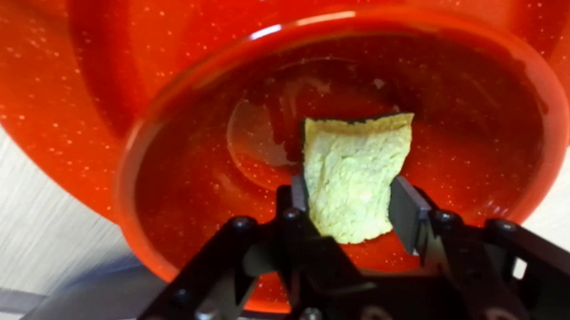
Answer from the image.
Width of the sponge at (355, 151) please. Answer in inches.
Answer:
1.8 in
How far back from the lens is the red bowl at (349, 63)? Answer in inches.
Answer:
5.9 in
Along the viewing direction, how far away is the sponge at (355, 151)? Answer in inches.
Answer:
6.2 in
